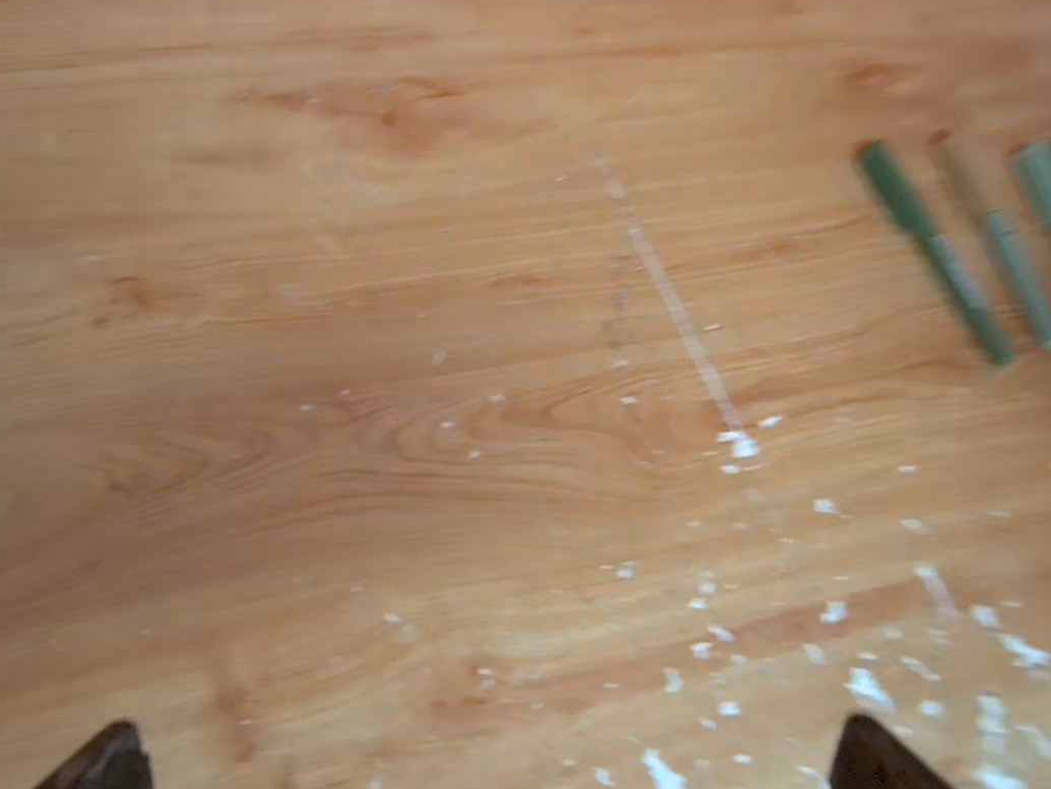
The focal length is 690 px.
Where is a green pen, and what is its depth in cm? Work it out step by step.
Position in the image: (883, 173)
Edge pixels: (864, 145), (1011, 361)
Apparent size = sqrt((1011 - 864)**2 + (361 - 145)**2) = 261 px
Real size ~ 14.2 cm
Depth = focal length * real size / apparent size = 690 * 14.2 / 261 = 37.5 cm
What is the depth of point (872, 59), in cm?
45.6
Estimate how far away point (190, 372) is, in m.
0.31
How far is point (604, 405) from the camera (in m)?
0.33
